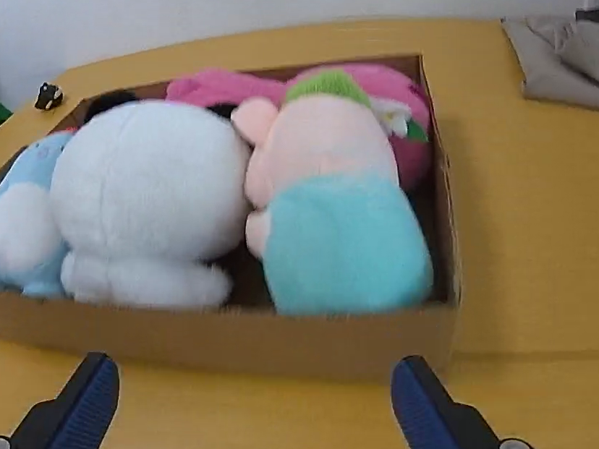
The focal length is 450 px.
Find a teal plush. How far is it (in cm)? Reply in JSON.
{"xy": [345, 241], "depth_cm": 23.0}
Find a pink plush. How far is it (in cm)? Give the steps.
Location: (313, 136)
Endpoints: (246, 179), (395, 160)
Size in pixels = √((395 − 246)² + (179 − 160)²) = 150 px
Physical size ≈ 9.4 cm
Depth = focal length × physical size / size in pixels = 450 × 9.4 / 150 = 28.2 cm
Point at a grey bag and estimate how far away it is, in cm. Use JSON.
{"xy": [574, 61], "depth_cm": 47.6}
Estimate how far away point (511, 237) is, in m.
0.339
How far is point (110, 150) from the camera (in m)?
0.273
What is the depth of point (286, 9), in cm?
88.0
